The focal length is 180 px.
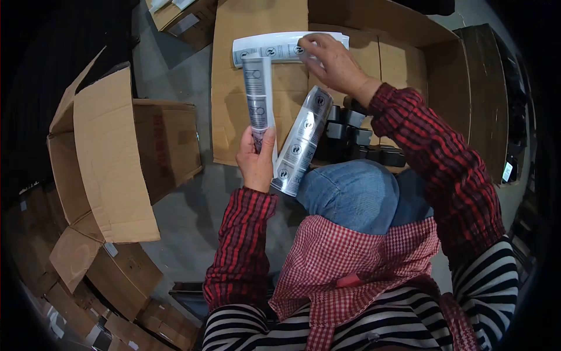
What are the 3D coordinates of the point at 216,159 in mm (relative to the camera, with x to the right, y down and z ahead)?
(-179, -46, 482)

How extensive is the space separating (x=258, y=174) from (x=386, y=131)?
219mm

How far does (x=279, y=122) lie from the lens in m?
0.394

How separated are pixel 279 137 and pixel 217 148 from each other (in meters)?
0.187

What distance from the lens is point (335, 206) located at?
0.306 m

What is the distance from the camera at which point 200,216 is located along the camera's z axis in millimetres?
813

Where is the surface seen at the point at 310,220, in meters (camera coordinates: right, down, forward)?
(0.063, 0.094, 0.367)

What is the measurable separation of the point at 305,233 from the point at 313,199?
7.4cm

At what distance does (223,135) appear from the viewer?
0.453 m

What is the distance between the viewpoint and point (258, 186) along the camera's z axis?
12.10 inches

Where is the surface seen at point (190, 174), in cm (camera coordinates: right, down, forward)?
(-33.2, -0.6, 60.6)

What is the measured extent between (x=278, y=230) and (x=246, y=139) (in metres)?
0.589

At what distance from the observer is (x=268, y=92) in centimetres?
25.1

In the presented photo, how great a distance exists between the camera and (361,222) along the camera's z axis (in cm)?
26.4

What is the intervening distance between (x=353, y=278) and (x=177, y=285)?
1371mm

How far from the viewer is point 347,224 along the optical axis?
0.280 m

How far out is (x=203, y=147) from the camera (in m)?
0.673

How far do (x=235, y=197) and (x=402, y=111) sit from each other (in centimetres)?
30.8
